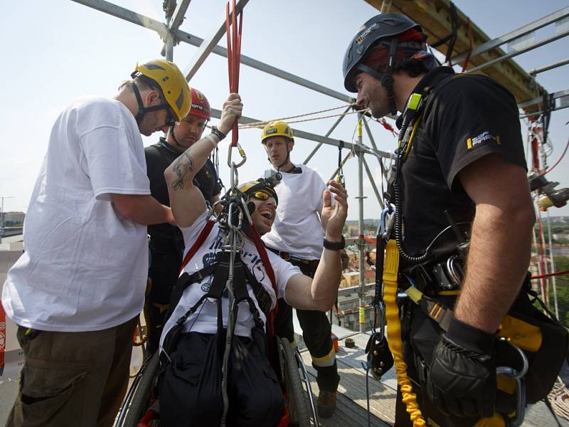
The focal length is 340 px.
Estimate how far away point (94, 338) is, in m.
1.08
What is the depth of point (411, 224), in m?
1.06
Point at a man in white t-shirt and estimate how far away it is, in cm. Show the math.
Location: (301, 253)
Endpoints: (280, 121), (327, 415)
Size in the image = √((327 − 280)² + (415 − 121)²) = 298 px
Actual size ≈ 177.3 cm
Distance from the camera = focal length × actual size / size in the image = 340 × 177.3 / 298 = 202.3 cm
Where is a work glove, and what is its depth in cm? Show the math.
Location: (463, 372)
Endpoints: (462, 322), (464, 415)
Size in the image = √((464 − 462)² + (415 − 322)²) = 93 px
Actual size ≈ 23.9 cm
Distance from the camera = focal length × actual size / size in the image = 340 × 23.9 / 93 = 87.4 cm
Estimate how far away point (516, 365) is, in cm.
91.4
